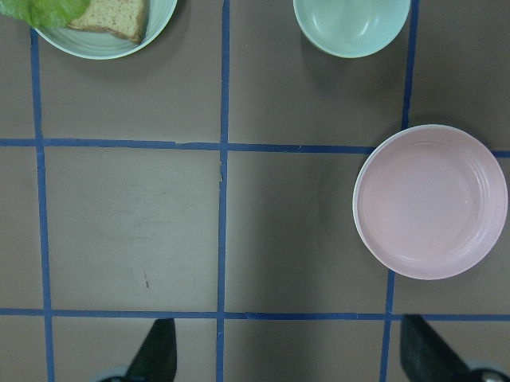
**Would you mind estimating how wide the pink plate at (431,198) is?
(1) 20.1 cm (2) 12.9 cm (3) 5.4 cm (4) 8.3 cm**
1

